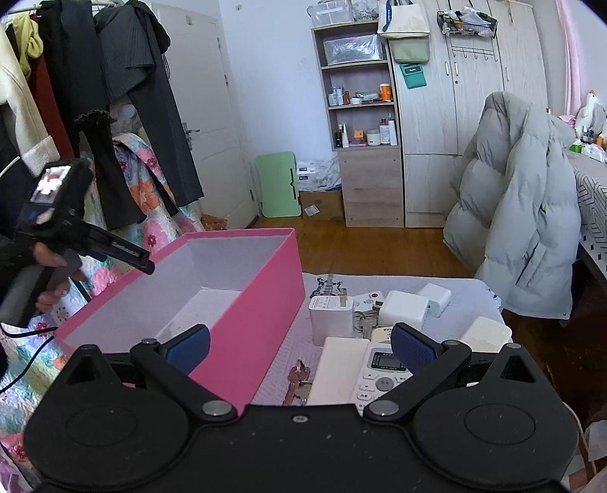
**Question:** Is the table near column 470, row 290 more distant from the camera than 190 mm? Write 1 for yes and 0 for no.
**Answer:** 1

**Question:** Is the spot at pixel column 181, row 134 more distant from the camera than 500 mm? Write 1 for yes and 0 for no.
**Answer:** 1

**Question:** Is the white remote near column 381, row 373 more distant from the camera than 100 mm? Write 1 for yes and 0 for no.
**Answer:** 1

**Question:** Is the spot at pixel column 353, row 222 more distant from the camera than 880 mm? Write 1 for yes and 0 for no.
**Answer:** 1

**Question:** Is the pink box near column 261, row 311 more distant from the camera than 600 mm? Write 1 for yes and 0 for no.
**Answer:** 0

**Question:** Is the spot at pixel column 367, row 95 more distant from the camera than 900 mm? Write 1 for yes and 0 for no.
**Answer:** 1

